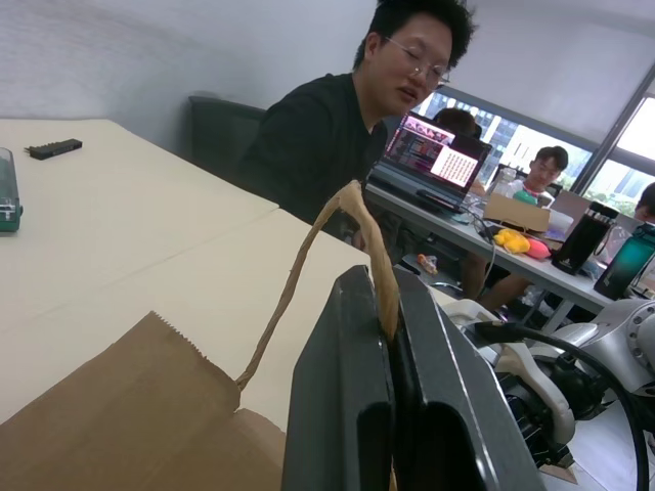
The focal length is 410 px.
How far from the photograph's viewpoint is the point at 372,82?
0.86 m

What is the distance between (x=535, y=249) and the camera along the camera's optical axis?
1099 mm

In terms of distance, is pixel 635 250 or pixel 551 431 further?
pixel 635 250

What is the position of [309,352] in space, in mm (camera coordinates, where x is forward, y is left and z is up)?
(69, 3, -18)

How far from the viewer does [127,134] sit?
0.85 m

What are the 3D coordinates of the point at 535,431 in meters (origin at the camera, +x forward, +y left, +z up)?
(0.263, -0.138, -0.122)

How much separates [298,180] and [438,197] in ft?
1.52

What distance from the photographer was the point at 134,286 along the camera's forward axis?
16.38 inches

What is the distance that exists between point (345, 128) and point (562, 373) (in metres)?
0.71

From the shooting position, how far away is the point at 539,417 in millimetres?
262

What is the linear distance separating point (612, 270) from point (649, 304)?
0.87m

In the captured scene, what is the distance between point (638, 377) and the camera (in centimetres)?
28.8

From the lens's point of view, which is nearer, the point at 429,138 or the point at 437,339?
the point at 437,339

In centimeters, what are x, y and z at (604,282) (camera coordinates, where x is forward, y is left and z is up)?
(103.9, -72.6, -9.3)

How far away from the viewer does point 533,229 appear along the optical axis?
1.17 meters

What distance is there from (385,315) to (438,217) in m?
1.12

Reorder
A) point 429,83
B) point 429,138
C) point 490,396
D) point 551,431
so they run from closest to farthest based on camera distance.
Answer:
1. point 490,396
2. point 551,431
3. point 429,83
4. point 429,138

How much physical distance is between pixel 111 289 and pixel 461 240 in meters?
0.93

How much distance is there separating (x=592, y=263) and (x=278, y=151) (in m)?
0.90

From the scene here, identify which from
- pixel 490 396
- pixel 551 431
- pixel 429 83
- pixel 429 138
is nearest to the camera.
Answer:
pixel 490 396

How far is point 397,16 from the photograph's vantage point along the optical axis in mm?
797

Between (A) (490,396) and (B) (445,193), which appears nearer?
(A) (490,396)

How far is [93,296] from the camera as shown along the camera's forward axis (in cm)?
38.3
